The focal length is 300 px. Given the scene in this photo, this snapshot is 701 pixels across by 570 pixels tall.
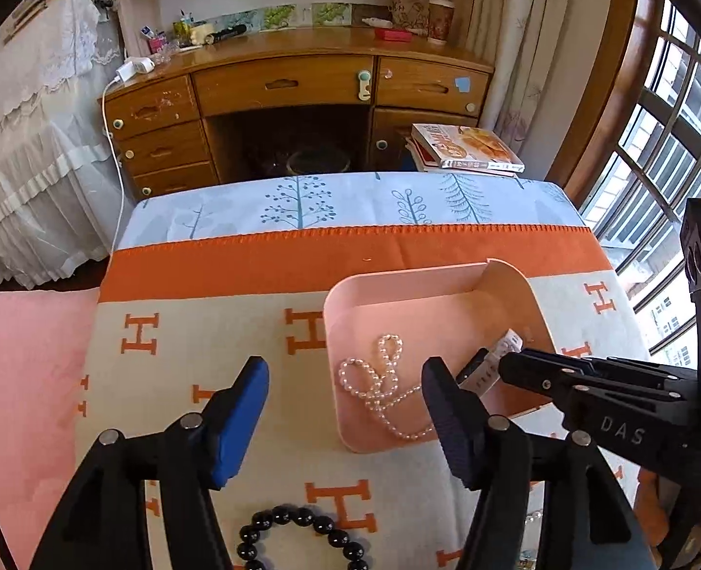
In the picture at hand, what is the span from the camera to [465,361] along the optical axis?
240mm

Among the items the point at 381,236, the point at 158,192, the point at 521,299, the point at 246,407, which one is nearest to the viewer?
the point at 246,407

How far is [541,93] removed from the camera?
0.61 metres

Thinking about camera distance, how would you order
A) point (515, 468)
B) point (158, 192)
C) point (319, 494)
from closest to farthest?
1. point (515, 468)
2. point (319, 494)
3. point (158, 192)

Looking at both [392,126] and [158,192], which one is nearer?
[392,126]

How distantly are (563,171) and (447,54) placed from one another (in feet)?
1.50

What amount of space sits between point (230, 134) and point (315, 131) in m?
0.32

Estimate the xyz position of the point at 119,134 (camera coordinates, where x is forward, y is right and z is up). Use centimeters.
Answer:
(65.1, -72.5, 48.0)

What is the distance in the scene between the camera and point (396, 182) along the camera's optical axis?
370 mm

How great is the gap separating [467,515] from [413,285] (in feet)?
0.65

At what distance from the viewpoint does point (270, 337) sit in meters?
0.25

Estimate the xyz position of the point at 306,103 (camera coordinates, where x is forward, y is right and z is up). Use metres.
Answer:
(0.723, -0.120, 0.505)

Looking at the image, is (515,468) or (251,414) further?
(251,414)

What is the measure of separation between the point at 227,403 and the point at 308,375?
15.3cm

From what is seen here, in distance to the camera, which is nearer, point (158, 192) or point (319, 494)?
point (319, 494)

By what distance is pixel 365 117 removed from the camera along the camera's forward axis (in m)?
0.83

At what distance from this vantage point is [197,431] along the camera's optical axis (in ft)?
0.22

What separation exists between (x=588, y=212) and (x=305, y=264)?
94.3 centimetres

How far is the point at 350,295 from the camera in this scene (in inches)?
9.57

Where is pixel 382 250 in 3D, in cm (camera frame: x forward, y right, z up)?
(30.3, 3.2, 3.5)

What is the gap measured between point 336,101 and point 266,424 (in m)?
0.80

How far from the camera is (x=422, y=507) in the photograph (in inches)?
6.89

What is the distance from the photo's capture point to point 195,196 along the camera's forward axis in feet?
1.14
